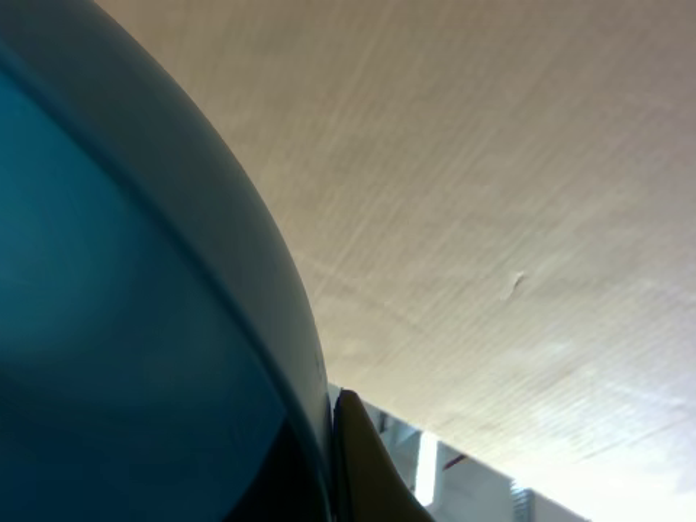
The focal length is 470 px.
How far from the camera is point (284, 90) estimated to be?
0.28m

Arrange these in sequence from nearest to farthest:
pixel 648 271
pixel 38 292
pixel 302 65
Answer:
pixel 38 292 < pixel 302 65 < pixel 648 271

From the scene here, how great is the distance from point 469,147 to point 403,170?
4.1cm

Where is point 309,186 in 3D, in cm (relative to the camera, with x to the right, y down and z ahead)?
(-2.7, -5.1, 31.9)

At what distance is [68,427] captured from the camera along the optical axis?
0.440 ft

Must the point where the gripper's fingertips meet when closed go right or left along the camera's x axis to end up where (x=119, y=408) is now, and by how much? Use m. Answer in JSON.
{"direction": "left", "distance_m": 0.058}

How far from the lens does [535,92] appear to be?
0.840 ft

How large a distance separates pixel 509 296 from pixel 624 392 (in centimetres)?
12.1

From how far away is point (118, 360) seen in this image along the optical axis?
0.13 m

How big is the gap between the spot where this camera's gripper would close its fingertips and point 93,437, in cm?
8.1

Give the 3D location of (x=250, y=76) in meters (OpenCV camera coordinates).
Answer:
(-0.060, -0.113, 0.282)

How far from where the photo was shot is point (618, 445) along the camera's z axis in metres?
0.40

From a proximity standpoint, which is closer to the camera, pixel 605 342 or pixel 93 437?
pixel 93 437

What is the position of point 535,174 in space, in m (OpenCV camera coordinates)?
(0.108, -0.050, 0.282)

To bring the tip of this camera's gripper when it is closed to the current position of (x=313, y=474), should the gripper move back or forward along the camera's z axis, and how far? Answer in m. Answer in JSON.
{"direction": "back", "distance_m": 0.031}

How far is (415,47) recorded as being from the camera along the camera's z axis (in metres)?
0.26

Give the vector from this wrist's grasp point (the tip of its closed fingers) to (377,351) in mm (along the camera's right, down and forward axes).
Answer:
(32, 41, 304)

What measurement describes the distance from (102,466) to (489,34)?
25.4 centimetres

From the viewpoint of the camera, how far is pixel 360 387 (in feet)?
1.42

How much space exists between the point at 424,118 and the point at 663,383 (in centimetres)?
25.9

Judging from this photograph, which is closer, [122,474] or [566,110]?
[122,474]

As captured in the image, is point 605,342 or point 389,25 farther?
point 605,342

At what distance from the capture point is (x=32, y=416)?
134mm

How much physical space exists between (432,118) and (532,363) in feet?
0.68

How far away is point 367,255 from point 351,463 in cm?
28.1

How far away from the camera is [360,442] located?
71 mm

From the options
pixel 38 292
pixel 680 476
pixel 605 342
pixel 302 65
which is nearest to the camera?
pixel 38 292
